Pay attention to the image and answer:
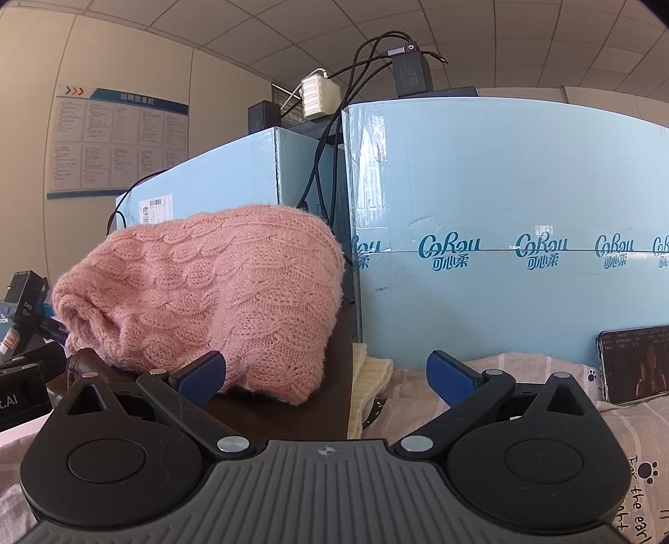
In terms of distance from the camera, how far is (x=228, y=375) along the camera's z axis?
0.157 meters

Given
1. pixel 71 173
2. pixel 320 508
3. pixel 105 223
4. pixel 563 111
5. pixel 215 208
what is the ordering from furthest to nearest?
pixel 105 223 > pixel 71 173 > pixel 215 208 > pixel 563 111 > pixel 320 508

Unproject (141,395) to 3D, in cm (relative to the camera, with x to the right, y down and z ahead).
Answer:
(-5.5, 3.5, 7.8)

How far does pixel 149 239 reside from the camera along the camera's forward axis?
222 millimetres

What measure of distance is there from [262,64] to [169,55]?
104.4cm

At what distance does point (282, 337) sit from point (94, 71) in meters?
2.378

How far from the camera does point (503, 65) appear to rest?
2354mm

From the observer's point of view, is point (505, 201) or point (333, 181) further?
point (333, 181)

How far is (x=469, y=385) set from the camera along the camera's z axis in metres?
0.093

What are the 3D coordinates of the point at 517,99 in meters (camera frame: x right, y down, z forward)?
(0.170, -0.157, 0.200)

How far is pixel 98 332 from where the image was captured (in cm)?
16.4

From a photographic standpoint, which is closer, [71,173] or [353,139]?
[353,139]

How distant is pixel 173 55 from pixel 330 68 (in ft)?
5.395

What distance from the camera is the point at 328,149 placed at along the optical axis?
0.334 meters

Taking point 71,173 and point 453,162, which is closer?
point 453,162

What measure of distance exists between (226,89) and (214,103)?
25.1 cm

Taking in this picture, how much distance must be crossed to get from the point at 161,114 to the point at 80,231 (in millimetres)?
1076

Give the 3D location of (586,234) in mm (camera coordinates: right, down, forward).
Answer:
(230, -39, 200)

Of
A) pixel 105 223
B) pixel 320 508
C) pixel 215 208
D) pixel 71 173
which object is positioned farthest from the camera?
pixel 105 223

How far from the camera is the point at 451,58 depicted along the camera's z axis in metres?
2.419

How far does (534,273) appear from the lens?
0.222 m

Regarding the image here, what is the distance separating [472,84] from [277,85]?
92.05 inches

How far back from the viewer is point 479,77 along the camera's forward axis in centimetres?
272.6
